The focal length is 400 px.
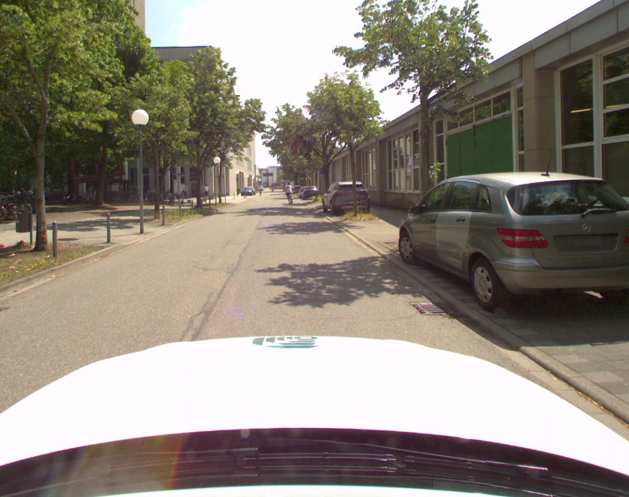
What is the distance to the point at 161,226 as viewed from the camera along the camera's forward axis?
15417 millimetres

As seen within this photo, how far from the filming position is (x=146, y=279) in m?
6.68

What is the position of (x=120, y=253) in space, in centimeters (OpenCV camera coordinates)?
(-472, 12, 947)

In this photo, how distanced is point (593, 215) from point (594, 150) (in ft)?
4.39

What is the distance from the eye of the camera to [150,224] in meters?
15.9

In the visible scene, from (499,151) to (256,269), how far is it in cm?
902

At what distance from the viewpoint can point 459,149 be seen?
597 inches

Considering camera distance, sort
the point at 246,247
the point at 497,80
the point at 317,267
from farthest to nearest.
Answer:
the point at 497,80 > the point at 246,247 > the point at 317,267

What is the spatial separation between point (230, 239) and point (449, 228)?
715 cm

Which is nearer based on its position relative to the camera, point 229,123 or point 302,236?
point 302,236

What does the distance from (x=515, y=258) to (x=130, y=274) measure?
5997 millimetres

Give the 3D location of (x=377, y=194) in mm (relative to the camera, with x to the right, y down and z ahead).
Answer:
(4156, -3708, 27618)

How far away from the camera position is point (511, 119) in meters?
11.7

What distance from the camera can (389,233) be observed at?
1241cm

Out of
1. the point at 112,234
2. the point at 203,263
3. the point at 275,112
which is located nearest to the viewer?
the point at 203,263

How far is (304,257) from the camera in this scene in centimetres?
867

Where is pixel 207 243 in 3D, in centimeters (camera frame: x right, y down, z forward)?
(-292, -14, 1076)

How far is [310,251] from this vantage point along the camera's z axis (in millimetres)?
9296

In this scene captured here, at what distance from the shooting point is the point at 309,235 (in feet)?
40.2

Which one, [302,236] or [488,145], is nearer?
[302,236]

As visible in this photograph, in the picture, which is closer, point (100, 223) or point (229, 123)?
point (100, 223)

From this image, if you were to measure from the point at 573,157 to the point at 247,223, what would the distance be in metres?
11.0

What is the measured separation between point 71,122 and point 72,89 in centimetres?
90
